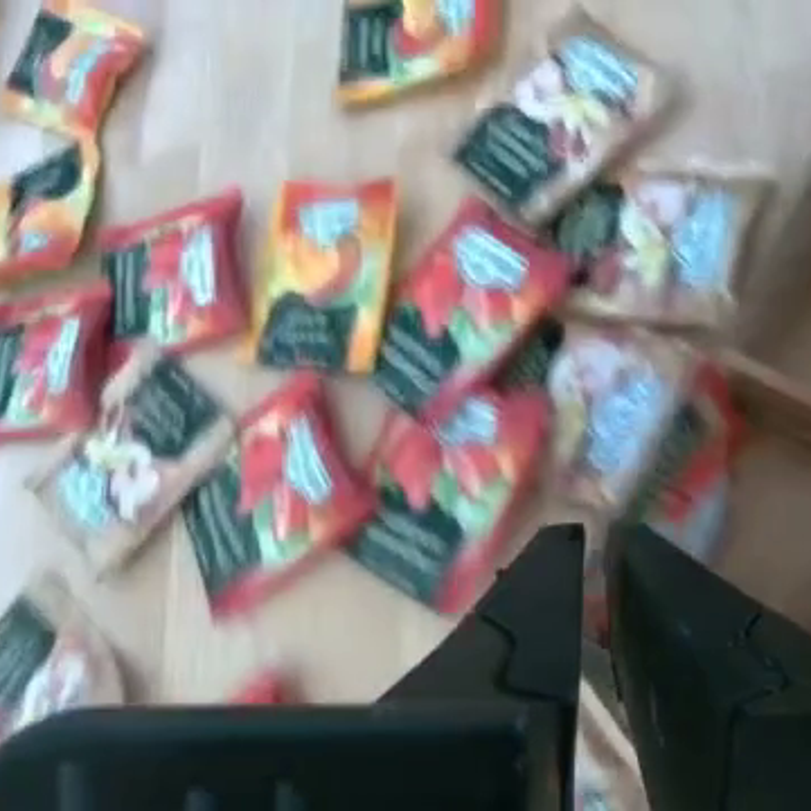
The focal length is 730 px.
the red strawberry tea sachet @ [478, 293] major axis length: 7.4cm
